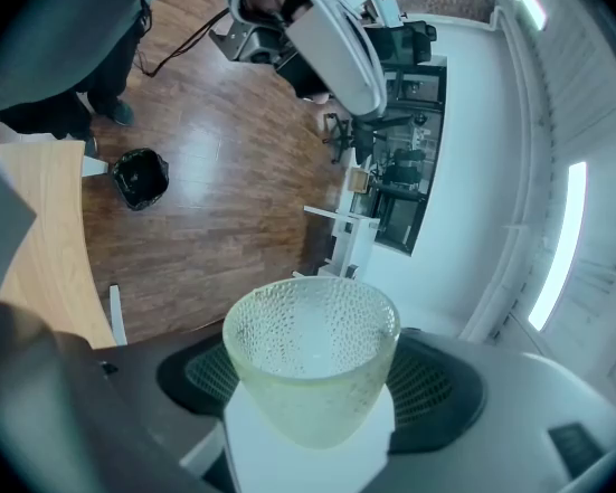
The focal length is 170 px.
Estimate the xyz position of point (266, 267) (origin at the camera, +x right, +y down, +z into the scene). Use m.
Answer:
(-0.387, 0.199, 1.557)

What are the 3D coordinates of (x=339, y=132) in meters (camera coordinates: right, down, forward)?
(0.359, -1.327, 1.726)

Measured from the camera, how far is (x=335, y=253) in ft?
8.02

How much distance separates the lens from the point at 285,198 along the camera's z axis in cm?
147.5

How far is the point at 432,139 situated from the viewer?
168.3 cm

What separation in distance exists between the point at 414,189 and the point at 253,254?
210.2 centimetres

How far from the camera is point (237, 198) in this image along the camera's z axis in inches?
44.78

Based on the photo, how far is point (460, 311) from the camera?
5.025ft

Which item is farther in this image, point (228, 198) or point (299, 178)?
point (299, 178)

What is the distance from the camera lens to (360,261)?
156.9cm

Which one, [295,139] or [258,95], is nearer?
[258,95]

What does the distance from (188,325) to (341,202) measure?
213.4cm

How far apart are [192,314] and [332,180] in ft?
6.32

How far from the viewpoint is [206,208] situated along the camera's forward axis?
992 mm

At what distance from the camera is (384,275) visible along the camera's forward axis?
2.09 m

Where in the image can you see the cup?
(312, 357)

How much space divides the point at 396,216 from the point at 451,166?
0.97 m

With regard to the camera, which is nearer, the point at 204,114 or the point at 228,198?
the point at 204,114
